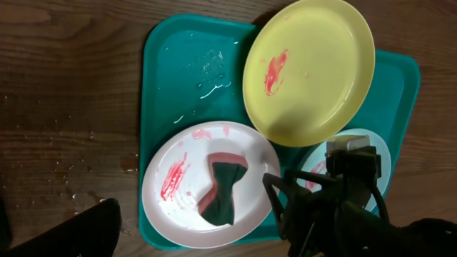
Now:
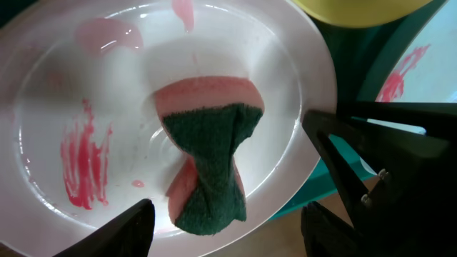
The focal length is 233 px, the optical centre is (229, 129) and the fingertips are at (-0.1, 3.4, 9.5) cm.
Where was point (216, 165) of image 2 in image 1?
[227, 186]
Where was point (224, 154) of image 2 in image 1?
[231, 182]
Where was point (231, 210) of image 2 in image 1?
[228, 213]
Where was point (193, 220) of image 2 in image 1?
[210, 215]
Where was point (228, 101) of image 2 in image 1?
[235, 161]
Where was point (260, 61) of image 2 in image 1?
[249, 150]
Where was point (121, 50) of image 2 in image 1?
[203, 138]
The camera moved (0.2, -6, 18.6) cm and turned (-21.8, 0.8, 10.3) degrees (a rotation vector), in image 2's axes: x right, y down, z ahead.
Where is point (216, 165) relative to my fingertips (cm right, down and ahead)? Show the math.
Match in image 1: (227, 186)
Lens distortion: small
Without the rotation = (227, 186) rotated by (21.8, -0.8, -10.3) degrees = (226, 96)
Disparity in y = 96 - 165 = -69 px
Pixels from centre = 96 - 129 = -33 px
Depth = (focal length * move down - pixels from centre * move ahead) / disparity = (233 * (-6) - (-33) * 18.6) / (-69) = (-1398 - (-613.8)) / (-69) = -784.2 / (-69) = 11.4 cm
Right of the camera = (x - centre x) * depth / focal length = (216 - 229) * 11.4 / 233 = -0.6 cm
Down from the camera = (y - centre y) * depth / focal length = (165 - 129) * 11.4 / 233 = 1.8 cm
Offset = (right, down, depth) - fingertips = (-0.6, 1.8, 11.4) - (-0.1, 3.4, 9.5) = (-0.5, -1.6, 1.9) cm
Between the fingers? no
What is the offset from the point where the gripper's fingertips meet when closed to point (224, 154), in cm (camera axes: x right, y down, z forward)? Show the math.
Match in image 1: (231, 182)
Lens distortion: small
Without the rotation = (231, 182) rotated by (21.8, -0.8, -10.3) degrees = (229, 92)
Disparity in y = 92 - 154 = -62 px
Pixels from centre = 92 - 129 = -37 px
Depth = (focal length * move down - pixels from centre * move ahead) / disparity = (233 * (-6) - (-37) * 18.6) / (-62) = (-1398 - (-688.2)) / (-62) = -709.8 / (-62) = 11.4 cm
Right of the camera = (x - centre x) * depth / focal length = (224 - 229) * 11.4 / 233 = -0.2 cm
Down from the camera = (y - centre y) * depth / focal length = (154 - 129) * 11.4 / 233 = 1.2 cm
Offset = (right, down, depth) - fingertips = (-0.2, 1.2, 11.4) - (-0.1, 3.4, 9.5) = (-0.1, -2.2, 1.9) cm
Between the fingers? no
